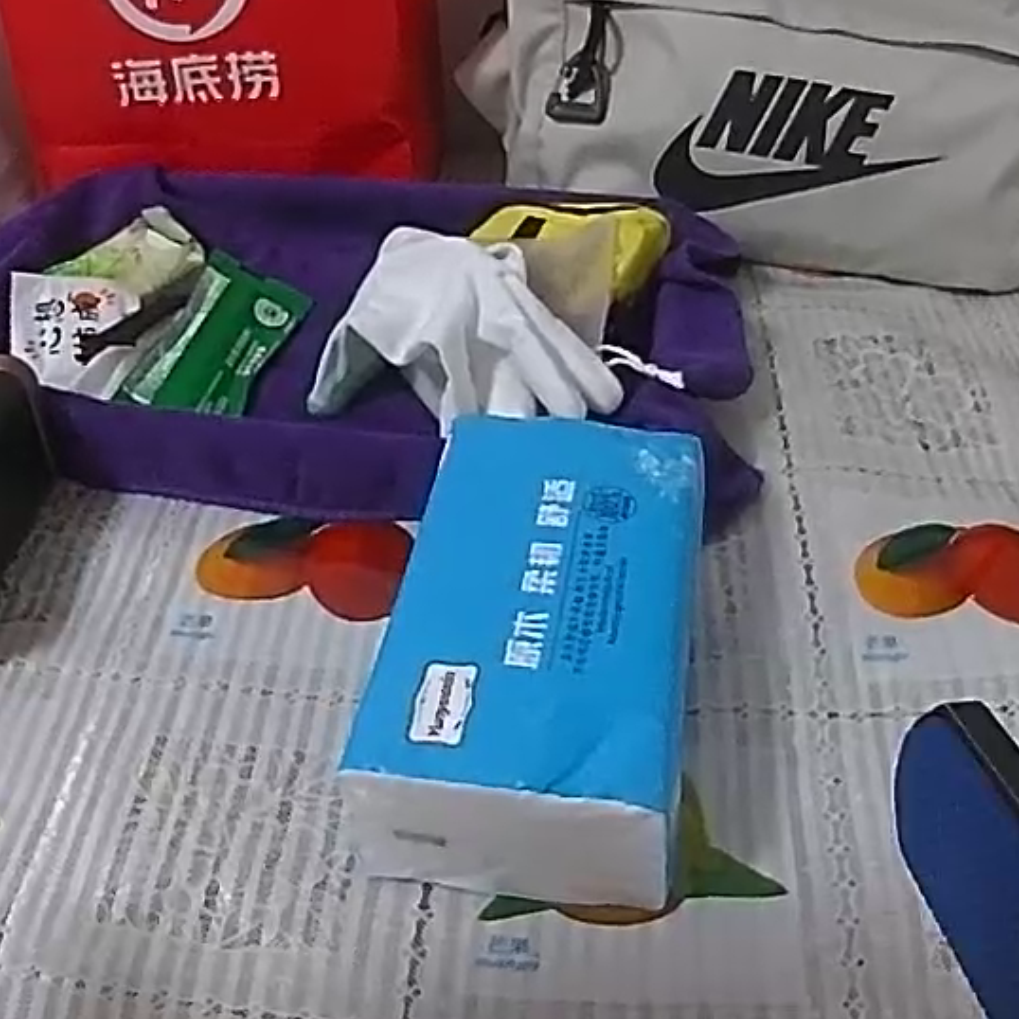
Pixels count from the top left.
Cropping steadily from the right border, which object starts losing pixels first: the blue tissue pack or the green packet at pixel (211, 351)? the blue tissue pack
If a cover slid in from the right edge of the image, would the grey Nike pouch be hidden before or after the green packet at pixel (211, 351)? before
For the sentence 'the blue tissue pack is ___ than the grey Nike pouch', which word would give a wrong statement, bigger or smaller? bigger
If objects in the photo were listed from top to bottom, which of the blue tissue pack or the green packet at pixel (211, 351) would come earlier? the green packet
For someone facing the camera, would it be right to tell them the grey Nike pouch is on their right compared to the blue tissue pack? no
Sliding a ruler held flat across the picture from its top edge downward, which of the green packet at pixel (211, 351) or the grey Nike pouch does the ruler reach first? the grey Nike pouch
